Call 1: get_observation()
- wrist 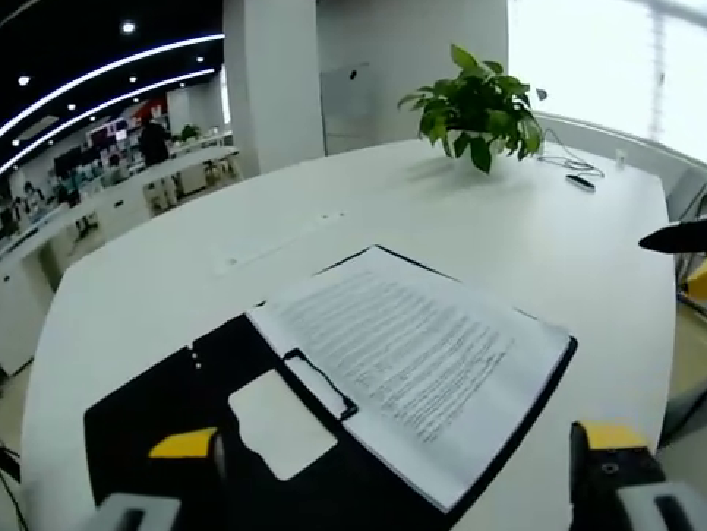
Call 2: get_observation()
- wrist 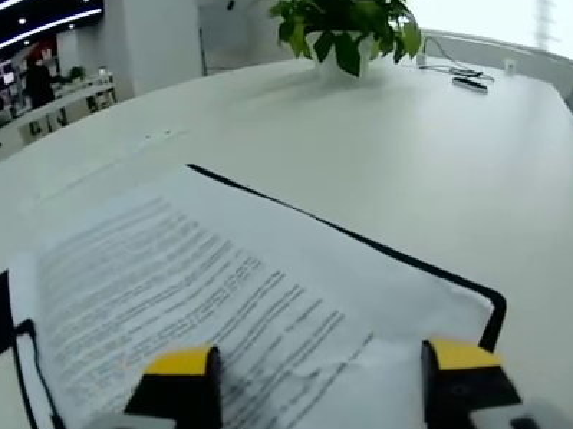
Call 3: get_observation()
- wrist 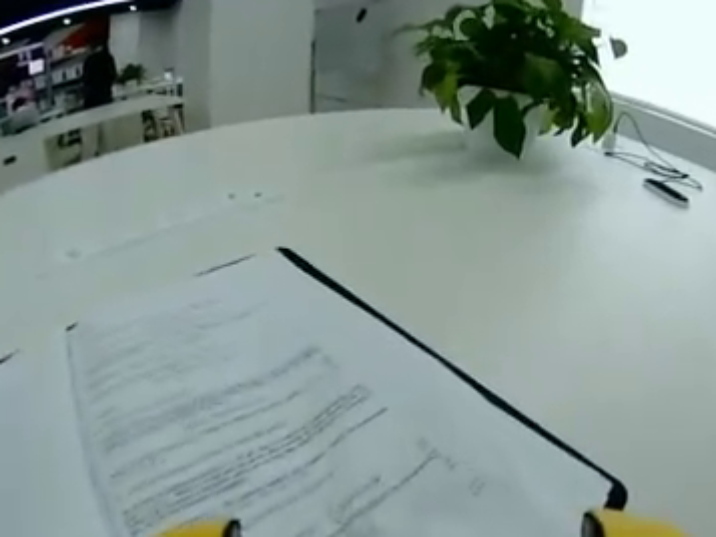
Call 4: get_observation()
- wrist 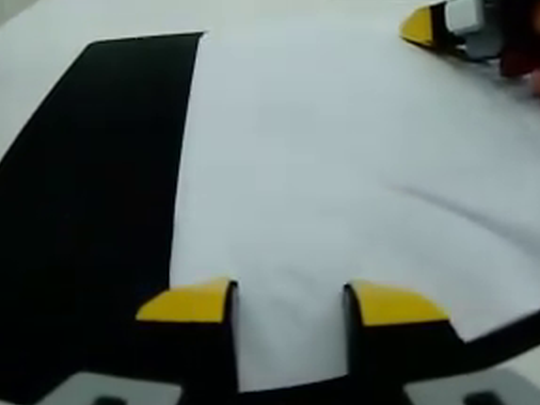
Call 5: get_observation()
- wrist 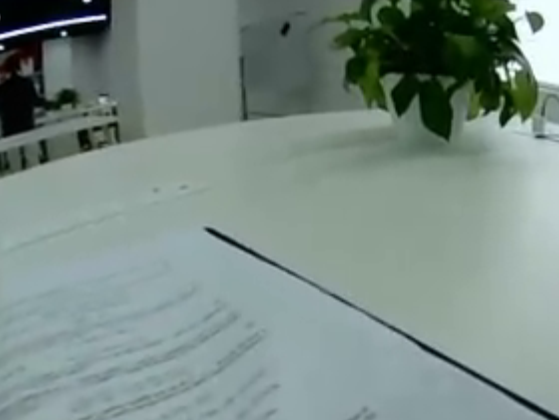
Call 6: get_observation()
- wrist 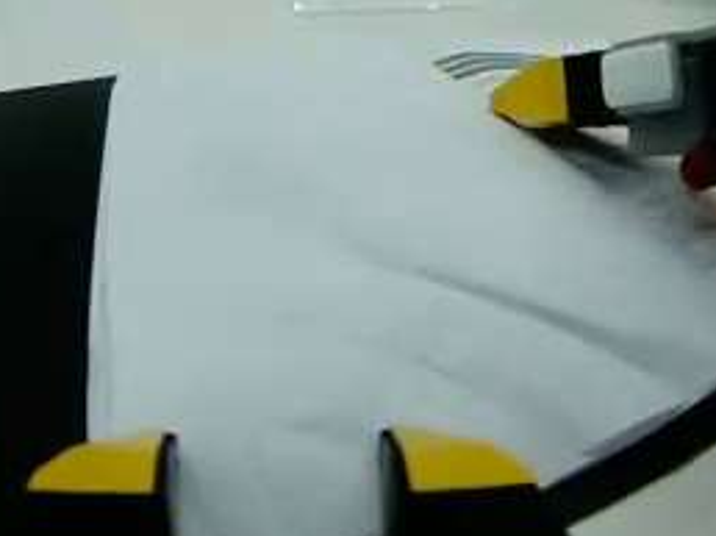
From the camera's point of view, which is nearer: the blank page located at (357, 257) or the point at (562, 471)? the point at (562, 471)
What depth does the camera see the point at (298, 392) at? 14.1 cm
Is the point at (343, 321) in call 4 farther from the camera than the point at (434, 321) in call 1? no
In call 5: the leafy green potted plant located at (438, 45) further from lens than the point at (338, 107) no
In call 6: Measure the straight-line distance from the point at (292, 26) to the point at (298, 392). 36.0 cm
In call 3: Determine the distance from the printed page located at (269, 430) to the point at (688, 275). 44.3 cm
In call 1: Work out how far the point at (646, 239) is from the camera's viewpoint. 18.1 cm
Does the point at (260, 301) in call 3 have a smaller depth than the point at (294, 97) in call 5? yes
